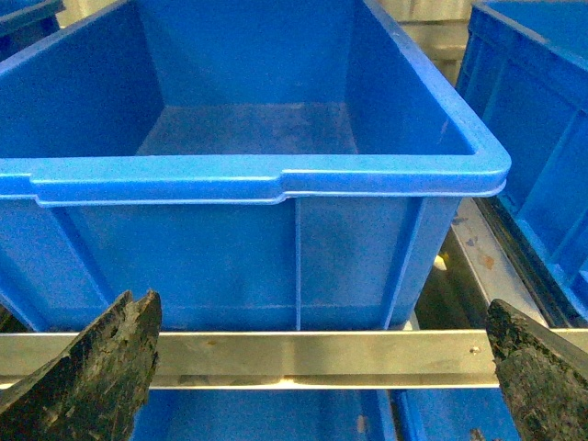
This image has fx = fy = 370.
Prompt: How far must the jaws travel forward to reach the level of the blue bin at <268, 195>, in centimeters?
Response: 7.9

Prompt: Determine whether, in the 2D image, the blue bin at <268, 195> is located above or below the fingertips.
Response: above

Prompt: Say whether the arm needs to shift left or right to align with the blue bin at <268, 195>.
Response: left

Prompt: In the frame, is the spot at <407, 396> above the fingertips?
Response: no

